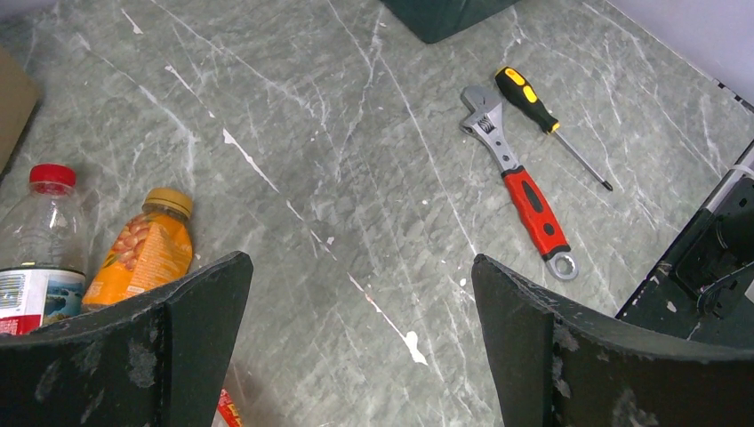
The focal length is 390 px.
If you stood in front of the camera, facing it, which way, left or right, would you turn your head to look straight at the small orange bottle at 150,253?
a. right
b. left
a
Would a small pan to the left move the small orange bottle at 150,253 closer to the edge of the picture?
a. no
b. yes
a
